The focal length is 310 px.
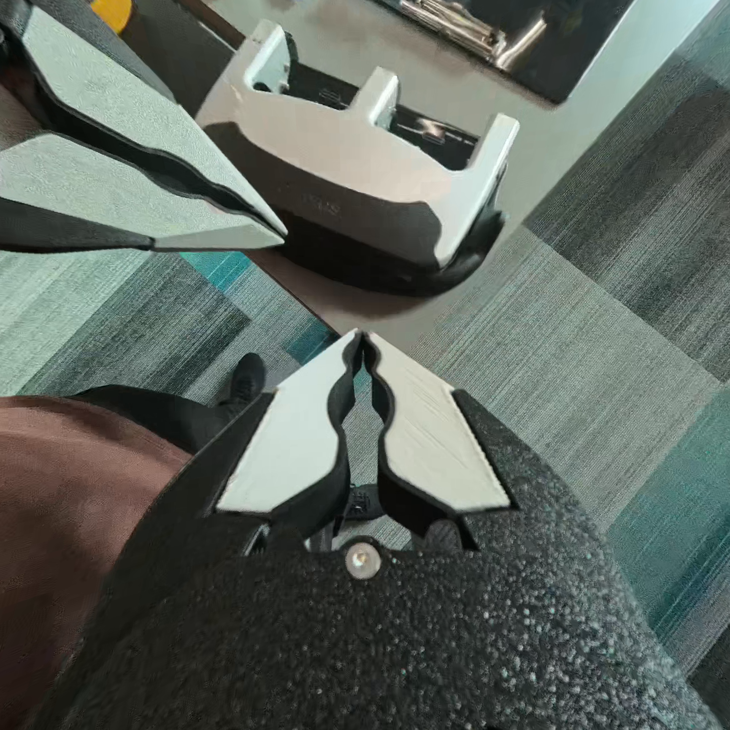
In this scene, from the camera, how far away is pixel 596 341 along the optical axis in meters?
1.068

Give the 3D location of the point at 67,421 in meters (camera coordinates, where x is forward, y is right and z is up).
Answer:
(0.245, -0.238, -0.045)

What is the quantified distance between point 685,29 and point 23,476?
681 millimetres

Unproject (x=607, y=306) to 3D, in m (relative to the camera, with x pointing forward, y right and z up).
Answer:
(1.078, 0.852, 0.207)

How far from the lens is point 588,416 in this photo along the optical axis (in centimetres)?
104.4

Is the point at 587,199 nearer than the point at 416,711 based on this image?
No

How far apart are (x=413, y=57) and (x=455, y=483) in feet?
1.434

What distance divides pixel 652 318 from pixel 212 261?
159.0 centimetres

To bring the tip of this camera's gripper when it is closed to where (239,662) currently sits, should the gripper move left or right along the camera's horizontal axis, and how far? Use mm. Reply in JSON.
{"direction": "left", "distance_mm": 16}

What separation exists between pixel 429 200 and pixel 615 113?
0.260m

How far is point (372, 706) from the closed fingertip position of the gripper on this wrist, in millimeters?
128

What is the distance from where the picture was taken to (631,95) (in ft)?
1.024

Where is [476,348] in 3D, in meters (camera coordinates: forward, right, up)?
(1.081, 0.395, 0.058)

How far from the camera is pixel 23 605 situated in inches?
5.26

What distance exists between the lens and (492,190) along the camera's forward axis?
0.261 metres

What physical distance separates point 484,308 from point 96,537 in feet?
3.697

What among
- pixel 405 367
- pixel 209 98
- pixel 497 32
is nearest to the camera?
pixel 405 367

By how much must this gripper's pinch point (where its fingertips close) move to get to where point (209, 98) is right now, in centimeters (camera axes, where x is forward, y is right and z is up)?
(9.2, -12.4, 19.9)

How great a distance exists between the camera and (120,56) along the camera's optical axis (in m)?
0.112

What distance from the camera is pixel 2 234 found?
97 millimetres

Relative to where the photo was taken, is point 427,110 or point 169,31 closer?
point 427,110

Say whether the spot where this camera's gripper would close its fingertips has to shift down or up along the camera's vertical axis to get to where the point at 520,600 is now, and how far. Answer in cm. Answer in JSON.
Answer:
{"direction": "down", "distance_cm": 5.0}

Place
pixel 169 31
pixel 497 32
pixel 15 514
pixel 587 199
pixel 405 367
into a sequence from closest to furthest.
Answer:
pixel 405 367
pixel 15 514
pixel 497 32
pixel 169 31
pixel 587 199

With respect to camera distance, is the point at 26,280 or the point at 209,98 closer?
the point at 209,98

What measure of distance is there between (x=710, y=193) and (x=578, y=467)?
1.099 m

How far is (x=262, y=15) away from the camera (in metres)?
0.336

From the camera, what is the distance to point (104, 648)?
45mm
